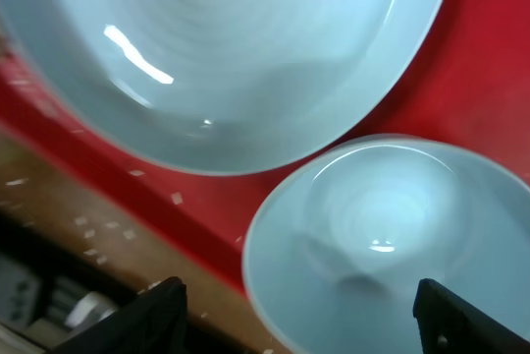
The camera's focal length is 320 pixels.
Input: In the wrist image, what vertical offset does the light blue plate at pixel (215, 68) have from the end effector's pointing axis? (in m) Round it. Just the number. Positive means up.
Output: +0.05
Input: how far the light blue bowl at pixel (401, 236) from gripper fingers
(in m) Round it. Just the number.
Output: 0.10
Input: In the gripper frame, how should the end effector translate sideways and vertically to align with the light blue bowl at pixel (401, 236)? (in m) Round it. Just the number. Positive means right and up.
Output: [+0.05, -0.03]
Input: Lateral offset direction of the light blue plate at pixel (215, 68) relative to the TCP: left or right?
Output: left
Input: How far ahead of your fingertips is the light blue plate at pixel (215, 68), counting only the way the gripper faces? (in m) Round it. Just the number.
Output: 0.09
